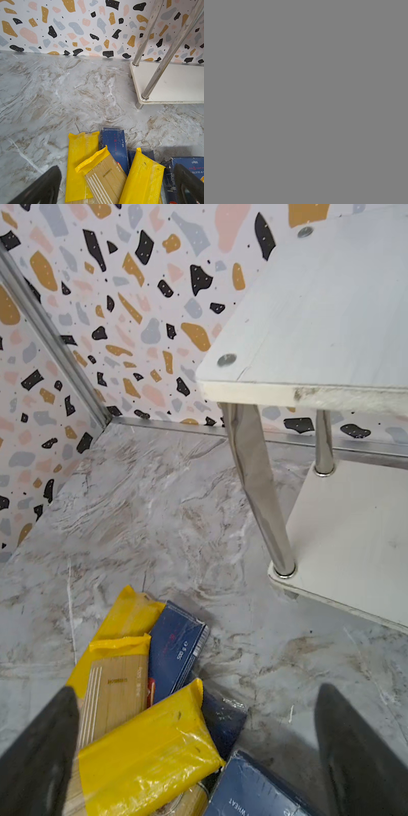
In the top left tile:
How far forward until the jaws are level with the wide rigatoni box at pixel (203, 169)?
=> 13.9 centimeters
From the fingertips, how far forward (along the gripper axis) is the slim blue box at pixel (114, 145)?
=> 18.6 centimeters
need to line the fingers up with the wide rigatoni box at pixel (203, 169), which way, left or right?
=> right
